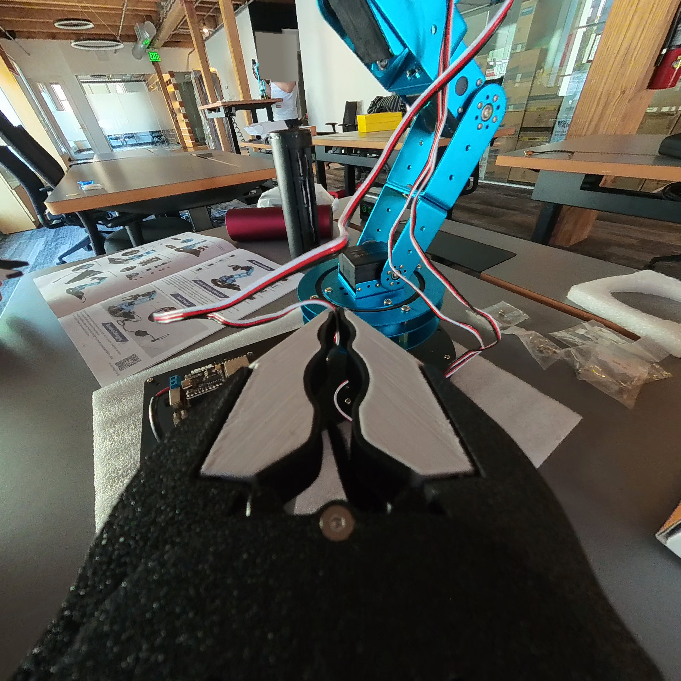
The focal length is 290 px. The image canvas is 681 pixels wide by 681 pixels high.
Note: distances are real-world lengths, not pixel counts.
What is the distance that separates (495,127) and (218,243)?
505 millimetres

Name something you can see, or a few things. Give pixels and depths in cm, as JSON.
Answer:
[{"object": "blue metal robot arm kit", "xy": [413, 221], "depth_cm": 18.6}, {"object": "white foam sheet", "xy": [117, 413], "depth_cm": 24.9}, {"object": "circuit board", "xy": [206, 372], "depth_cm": 22.5}]

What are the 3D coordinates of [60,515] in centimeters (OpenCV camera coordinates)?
(-18.5, 11.6, 18.9)

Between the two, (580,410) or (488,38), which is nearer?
(488,38)

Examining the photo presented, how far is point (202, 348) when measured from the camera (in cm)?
31.2

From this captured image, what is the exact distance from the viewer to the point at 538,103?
10.449ft

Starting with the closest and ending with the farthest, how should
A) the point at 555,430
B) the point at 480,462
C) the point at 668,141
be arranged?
the point at 480,462 < the point at 555,430 < the point at 668,141

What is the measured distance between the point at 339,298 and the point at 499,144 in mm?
4643

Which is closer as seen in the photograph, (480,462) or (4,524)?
(480,462)

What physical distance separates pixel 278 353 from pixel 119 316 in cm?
39.1

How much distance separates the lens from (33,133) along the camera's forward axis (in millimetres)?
4525

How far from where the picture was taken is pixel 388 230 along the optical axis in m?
0.243

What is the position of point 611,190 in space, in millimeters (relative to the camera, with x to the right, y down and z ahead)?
(845, -468, 891)

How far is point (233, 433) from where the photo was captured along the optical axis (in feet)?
0.239

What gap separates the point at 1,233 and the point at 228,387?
528.0 centimetres

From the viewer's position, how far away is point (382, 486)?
2.81 inches

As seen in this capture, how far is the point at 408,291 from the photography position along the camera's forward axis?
0.224 metres

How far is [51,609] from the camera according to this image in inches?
5.95
